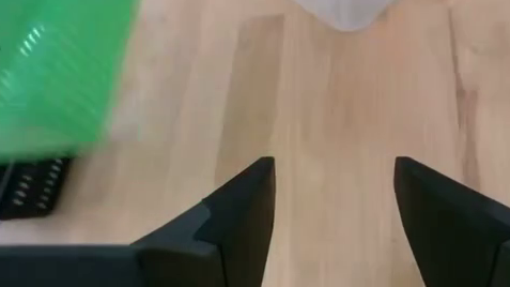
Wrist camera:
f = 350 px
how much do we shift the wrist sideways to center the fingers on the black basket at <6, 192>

left 25.0 cm

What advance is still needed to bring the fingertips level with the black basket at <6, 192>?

approx. 14.1 cm

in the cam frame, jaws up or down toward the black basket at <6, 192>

down

